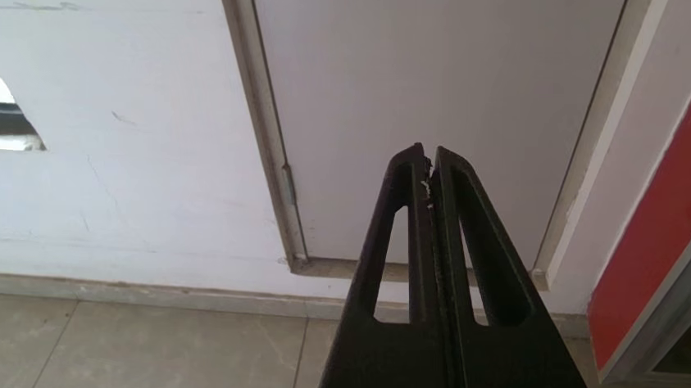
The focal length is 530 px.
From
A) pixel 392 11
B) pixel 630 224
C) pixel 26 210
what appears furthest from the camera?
pixel 26 210

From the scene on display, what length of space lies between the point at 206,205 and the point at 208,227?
0.071 meters

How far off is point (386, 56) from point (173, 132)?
39.7cm

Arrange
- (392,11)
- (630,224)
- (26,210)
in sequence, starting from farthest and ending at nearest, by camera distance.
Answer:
(26,210)
(630,224)
(392,11)

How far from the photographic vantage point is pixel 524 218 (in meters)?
1.032

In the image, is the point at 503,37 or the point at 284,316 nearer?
the point at 503,37

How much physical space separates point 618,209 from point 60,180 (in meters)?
1.061

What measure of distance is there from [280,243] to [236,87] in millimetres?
402

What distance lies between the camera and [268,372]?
1.253 meters

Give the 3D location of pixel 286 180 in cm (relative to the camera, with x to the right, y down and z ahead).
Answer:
(-10.8, -2.7, 103.4)

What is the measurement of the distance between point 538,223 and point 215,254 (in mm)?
694

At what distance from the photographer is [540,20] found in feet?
2.365

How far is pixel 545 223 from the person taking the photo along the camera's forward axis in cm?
103.1

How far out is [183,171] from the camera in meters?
1.021

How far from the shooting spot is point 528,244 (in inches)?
42.63

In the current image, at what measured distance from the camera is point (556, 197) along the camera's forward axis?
38.41 inches

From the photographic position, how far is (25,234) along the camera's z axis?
126.4 cm

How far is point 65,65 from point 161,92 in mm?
150

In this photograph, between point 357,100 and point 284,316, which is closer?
point 357,100

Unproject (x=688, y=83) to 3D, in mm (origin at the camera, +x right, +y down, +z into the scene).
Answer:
(485, -156, 721)

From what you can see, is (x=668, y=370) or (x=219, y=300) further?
(x=219, y=300)

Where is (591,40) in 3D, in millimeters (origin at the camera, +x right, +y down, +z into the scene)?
(349, -218, 732)

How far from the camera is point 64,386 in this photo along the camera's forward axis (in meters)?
1.291
